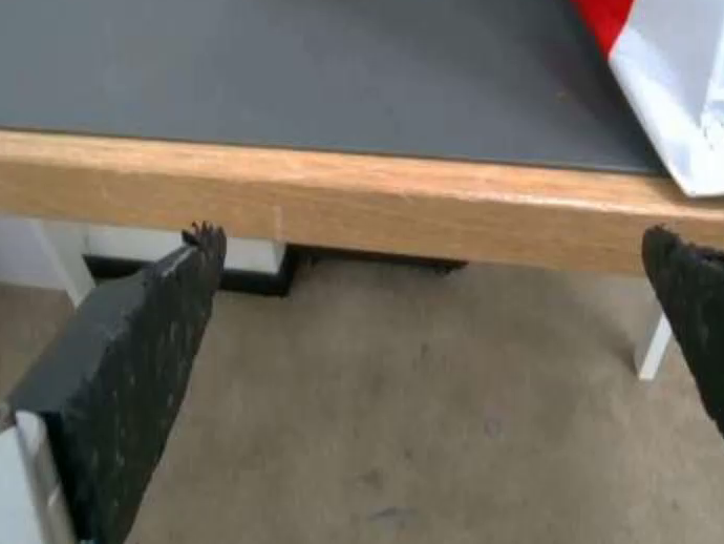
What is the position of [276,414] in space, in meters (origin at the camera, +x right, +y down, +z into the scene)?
(-0.171, 0.214, 1.055)

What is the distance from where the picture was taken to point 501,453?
971 millimetres

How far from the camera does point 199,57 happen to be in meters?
0.257

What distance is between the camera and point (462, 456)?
0.975 m

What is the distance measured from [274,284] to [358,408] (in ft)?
1.064

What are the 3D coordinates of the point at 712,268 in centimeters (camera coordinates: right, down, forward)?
(7.0, 0.0, 9.7)

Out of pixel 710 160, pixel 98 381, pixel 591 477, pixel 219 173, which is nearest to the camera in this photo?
pixel 98 381

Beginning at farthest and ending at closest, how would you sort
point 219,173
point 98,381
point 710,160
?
point 219,173 > point 710,160 > point 98,381

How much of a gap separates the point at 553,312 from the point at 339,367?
1.630 ft

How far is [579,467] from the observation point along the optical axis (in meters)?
0.947

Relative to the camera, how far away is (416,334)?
3.722ft

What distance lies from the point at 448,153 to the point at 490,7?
0.101 meters

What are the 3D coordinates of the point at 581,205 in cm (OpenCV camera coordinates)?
(7.5, -1.7, 17.0)

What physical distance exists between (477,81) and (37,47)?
232 millimetres

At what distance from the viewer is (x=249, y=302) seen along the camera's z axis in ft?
3.982

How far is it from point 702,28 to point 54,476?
175mm

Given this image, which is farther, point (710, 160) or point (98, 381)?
point (710, 160)

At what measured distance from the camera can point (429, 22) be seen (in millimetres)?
255

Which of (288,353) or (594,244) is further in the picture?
(288,353)

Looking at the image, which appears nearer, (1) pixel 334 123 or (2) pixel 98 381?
(2) pixel 98 381

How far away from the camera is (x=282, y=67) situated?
0.243 meters

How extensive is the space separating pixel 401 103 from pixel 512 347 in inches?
37.61

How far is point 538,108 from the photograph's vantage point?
0.660ft
